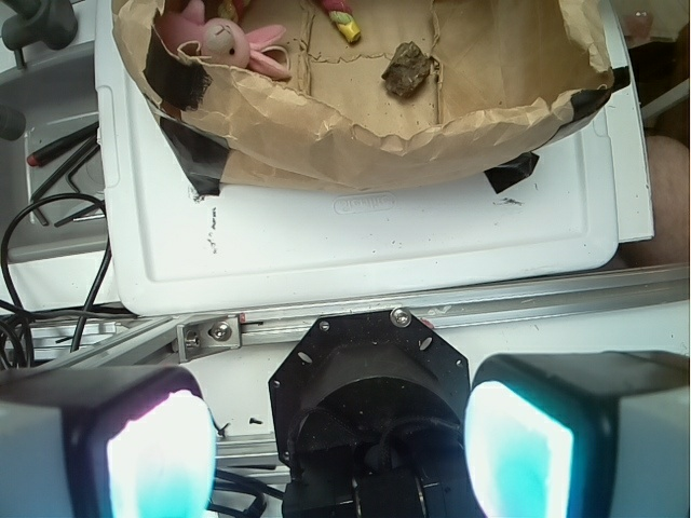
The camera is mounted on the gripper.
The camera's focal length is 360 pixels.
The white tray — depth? 27.9 centimeters
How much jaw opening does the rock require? 2.9 centimeters
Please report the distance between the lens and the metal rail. 27.3 centimeters
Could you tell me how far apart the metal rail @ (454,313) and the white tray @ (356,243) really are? 9.2 centimeters
